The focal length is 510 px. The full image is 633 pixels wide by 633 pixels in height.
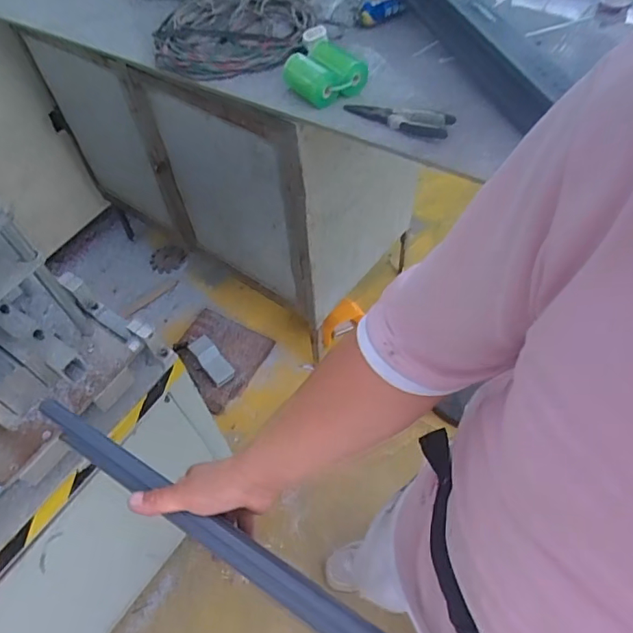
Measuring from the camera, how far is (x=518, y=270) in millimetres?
288

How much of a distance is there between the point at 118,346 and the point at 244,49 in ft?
2.063

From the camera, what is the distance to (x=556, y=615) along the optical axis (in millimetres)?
302

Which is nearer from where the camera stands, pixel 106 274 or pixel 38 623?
pixel 38 623

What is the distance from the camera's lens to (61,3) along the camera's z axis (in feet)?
3.790

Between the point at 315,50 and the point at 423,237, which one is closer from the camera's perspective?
the point at 315,50

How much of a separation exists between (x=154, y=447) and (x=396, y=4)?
3.836 feet

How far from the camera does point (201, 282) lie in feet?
6.653

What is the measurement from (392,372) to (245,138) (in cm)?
80.6

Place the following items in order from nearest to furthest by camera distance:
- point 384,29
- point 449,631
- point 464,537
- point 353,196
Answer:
point 464,537
point 449,631
point 384,29
point 353,196

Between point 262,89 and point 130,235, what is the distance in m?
1.274

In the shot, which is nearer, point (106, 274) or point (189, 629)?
point (189, 629)

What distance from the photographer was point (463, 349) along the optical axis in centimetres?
37.7

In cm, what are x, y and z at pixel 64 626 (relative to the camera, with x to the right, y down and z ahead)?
(-60.5, 74.1, 116.6)

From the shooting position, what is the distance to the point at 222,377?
1.668m

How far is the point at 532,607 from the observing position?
1.045 feet

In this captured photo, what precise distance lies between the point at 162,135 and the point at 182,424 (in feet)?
2.417

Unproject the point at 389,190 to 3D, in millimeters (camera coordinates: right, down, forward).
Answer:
(186, -326, 1338)

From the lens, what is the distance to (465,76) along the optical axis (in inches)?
36.11

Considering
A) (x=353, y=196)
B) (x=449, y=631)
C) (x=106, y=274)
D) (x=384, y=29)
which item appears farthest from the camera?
(x=106, y=274)

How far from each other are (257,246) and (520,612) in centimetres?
114.9

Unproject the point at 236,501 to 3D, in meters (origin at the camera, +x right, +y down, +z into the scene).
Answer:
(-0.080, 0.183, 0.495)

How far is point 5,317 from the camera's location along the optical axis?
2.493 feet
